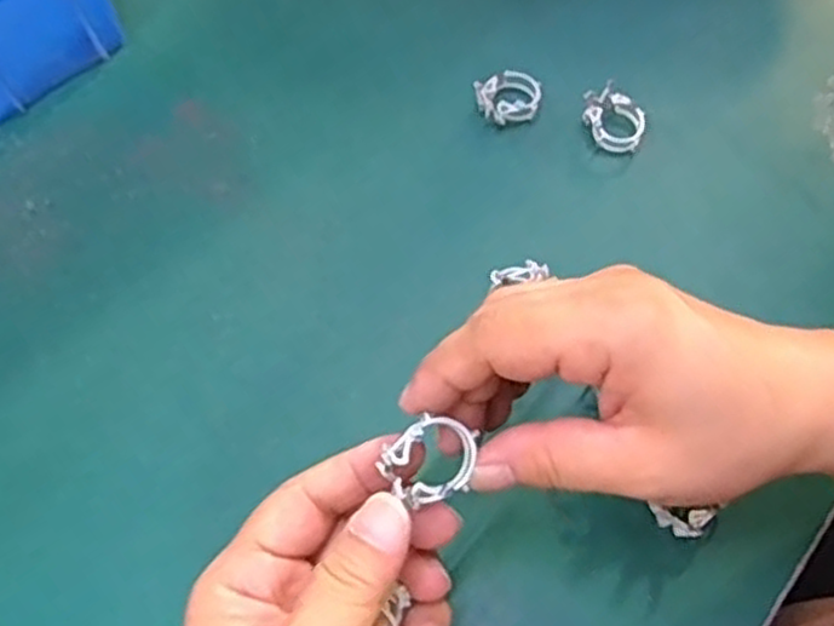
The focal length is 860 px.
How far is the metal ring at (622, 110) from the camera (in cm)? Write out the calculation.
Opposite edges: (610, 80), (610, 154)
True span ~ 3.5 cm
Span in the image = 154 - 80 = 74 px
Depth = focal length * true span / span in the image = 860 * 3.5 / 74 = 40.7 cm
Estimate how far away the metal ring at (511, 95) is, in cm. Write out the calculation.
Opposite edges: (475, 96), (543, 96)
True span ~ 3.3 cm
Span in the image = 543 - 475 = 68 px
Depth = focal length * true span / span in the image = 860 * 3.3 / 68 = 41.7 cm
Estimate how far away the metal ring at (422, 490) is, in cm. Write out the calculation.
Opposite edges: (375, 464), (475, 464)
True span ~ 3.0 cm
Span in the image = 475 - 375 = 100 px
Depth = focal length * true span / span in the image = 860 * 3.0 / 100 = 25.8 cm
